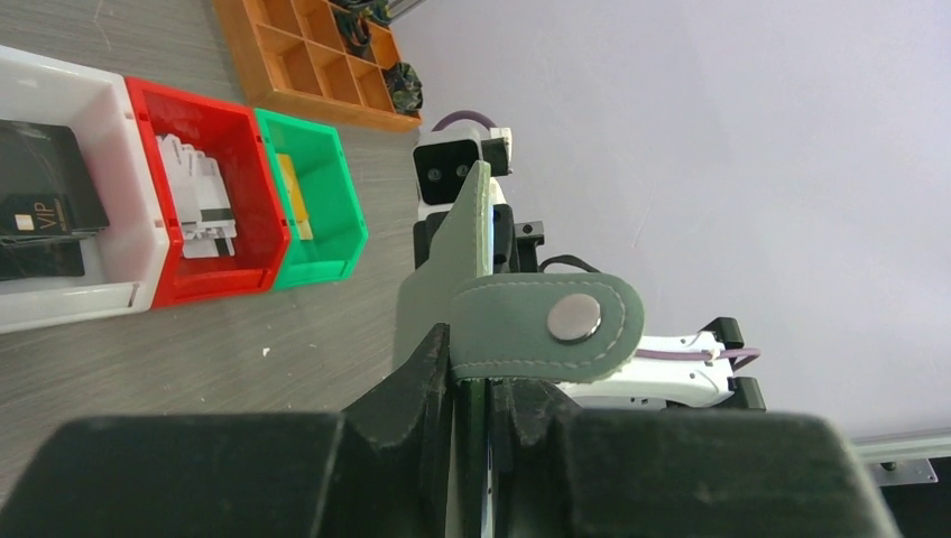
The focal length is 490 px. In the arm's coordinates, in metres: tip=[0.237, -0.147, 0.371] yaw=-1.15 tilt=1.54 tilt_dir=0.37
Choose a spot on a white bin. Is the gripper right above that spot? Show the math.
White bin: at (57, 92)
Where the gripper would land: (0, 485)
Gap right in the picture ≈ -0.105 m, ignoring height (the point only appears right of the landing spot because of the viewpoint)
Gap up in the picture ≈ 0.240 m
Picture right, in the arm's axes = (cos(yaw), sin(yaw)) = (cos(-1.15), sin(-1.15)) = (0.408, -0.913)
Picture up, in the arm's axes = (-sin(yaw), cos(yaw)) = (0.913, 0.408)
Move = gap right · picture right + gap up · picture up = -0.105 · (0.408, -0.913) + 0.240 · (0.913, 0.408) = (0.176, 0.194) m
Goal = tip + move = (0.237, -0.147) + (0.176, 0.194) = (0.413, 0.047) m
Length of the move = √(0.176² + 0.194²) = 0.262 m
Lined up (within 0.02 m)? 0.262 ≥ 0.02, so no
